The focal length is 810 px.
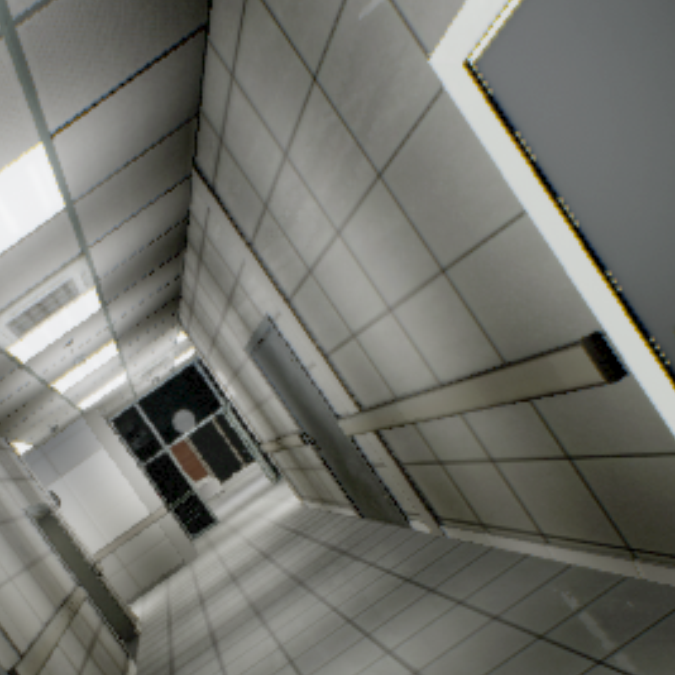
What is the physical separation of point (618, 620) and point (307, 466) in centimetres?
649

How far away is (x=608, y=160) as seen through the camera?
2537 millimetres

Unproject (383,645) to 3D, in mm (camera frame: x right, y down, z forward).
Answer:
(280, 1849, 4709)

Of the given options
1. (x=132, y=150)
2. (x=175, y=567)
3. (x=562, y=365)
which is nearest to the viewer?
(x=562, y=365)

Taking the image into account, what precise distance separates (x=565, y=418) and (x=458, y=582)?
186 centimetres

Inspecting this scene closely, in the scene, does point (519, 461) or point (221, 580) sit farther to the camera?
point (221, 580)

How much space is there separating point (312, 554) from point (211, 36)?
5.39 metres

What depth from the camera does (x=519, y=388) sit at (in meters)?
3.66

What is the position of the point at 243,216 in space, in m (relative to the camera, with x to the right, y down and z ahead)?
(-0.69, -0.79, 5.91)

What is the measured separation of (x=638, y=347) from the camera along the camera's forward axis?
2.86m

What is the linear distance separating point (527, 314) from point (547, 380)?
0.27m

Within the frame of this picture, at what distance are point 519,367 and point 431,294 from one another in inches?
25.5

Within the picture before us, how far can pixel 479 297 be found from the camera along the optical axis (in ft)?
11.9

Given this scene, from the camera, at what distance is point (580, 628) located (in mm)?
3618

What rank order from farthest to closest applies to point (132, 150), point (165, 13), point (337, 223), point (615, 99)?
point (132, 150)
point (337, 223)
point (165, 13)
point (615, 99)

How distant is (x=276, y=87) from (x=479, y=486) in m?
2.46

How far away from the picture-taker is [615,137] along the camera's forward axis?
8.09ft

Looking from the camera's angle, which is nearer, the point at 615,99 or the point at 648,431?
the point at 615,99

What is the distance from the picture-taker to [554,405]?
360 cm

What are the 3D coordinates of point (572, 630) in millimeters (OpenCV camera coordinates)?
(1023, 1310, 3633)

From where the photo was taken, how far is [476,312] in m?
3.73

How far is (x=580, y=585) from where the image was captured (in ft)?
13.3

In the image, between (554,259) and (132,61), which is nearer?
(554,259)
